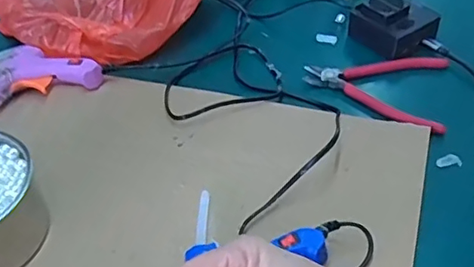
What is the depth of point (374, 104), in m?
0.555
